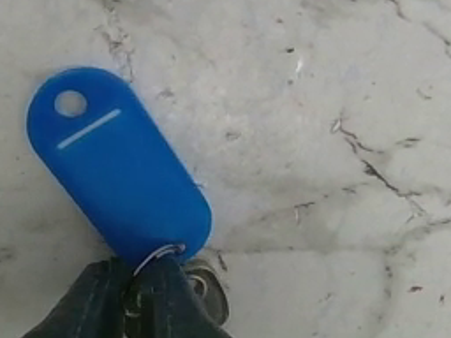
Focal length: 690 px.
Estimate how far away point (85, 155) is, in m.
0.132
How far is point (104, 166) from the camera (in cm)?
13.4
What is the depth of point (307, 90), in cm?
13.8
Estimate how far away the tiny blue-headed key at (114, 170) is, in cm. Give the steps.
Real size ~ 2.1 cm
Opposite edges: (74, 200), (163, 136)
Size in pixels = sqrt((163 - 74)**2 + (200 - 136)**2) = 110 px
Distance from the camera = focal length * real size / size in pixels = 690 * 2.1 / 110 = 13.2 cm
